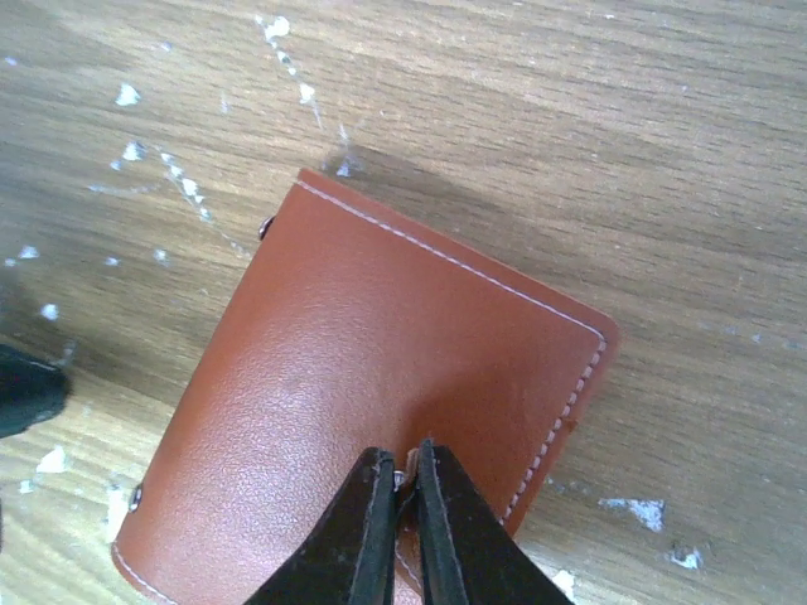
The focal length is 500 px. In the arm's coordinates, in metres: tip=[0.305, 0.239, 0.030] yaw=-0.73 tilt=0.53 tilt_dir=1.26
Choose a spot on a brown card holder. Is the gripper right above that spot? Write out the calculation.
Brown card holder: at (368, 330)
Where the gripper would land: (407, 474)
Gap right in the image ≈ -0.008 m
Gap up in the image ≈ 0.027 m
Image right, in the arm's axes = (cos(yaw), sin(yaw)) = (cos(-0.73), sin(-0.73)) = (0.745, -0.667)
Image up, in the arm's axes = (-sin(yaw), cos(yaw)) = (0.667, 0.745)
Move = gap right × image right + gap up × image up = -0.008 × (0.745, -0.667) + 0.027 × (0.667, 0.745) = (0.012, 0.025) m
Target = tip + move = (0.305, 0.239) + (0.012, 0.025) = (0.317, 0.264) m
Length of the move = √(0.012² + 0.025²) = 0.028 m
Lined up (within 0.02 m)? 0.028 ≥ 0.02, so no
